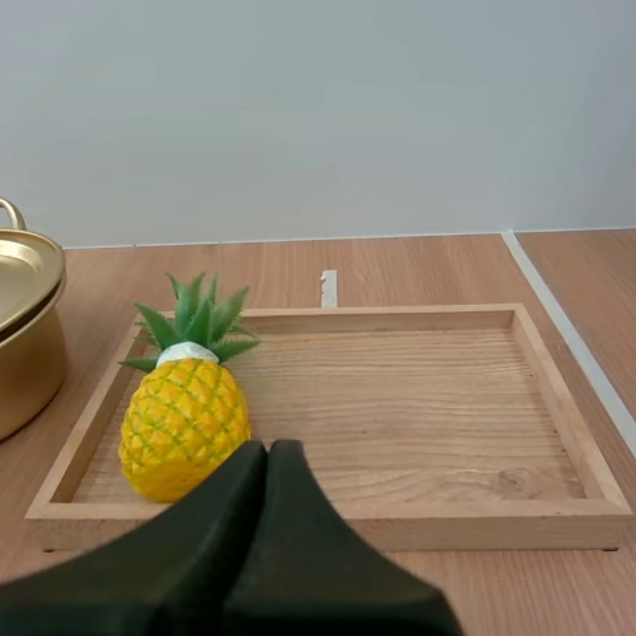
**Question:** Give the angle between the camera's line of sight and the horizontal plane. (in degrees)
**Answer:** Approximately 35°

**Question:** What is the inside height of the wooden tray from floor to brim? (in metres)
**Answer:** Approximately 0.016 m

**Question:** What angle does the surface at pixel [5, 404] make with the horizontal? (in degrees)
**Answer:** Approximately 79°

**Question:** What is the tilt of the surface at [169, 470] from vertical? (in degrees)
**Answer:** Approximately 15°

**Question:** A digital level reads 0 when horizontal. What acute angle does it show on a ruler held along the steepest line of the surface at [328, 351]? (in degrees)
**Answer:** Approximately 1°

